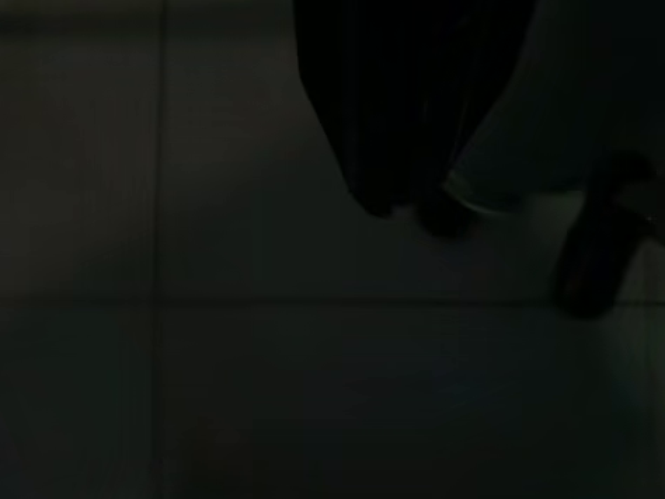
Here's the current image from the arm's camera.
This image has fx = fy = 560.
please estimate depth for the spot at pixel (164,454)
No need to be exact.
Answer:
0.67 m
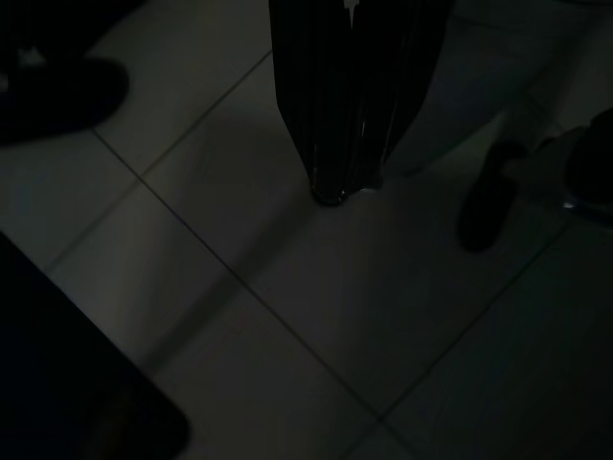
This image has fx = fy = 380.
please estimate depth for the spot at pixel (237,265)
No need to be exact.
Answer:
0.68 m
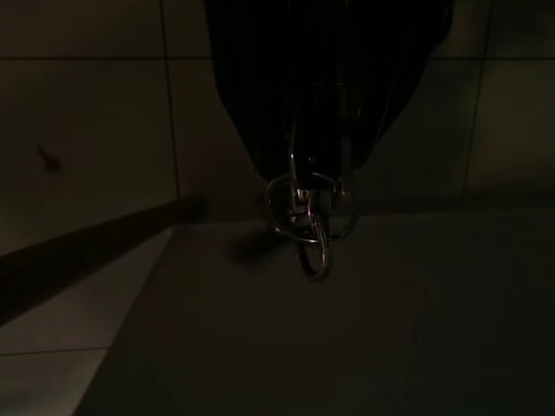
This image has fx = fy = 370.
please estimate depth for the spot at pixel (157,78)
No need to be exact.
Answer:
0.66 m
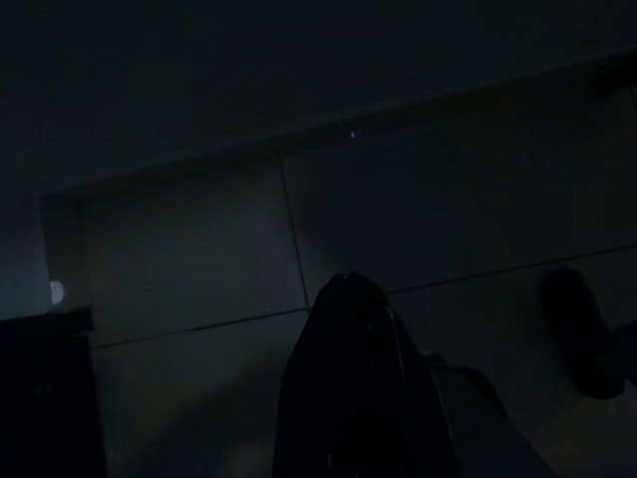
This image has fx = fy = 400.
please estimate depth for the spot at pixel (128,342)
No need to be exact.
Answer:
0.71 m
